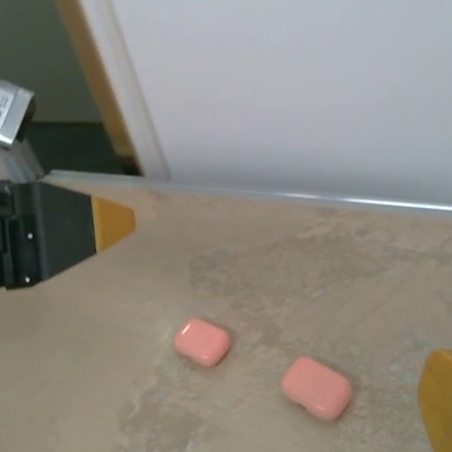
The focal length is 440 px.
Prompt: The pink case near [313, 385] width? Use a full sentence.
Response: The span of the pink case near [313, 385] from edge to edge is 5.7 centimeters.

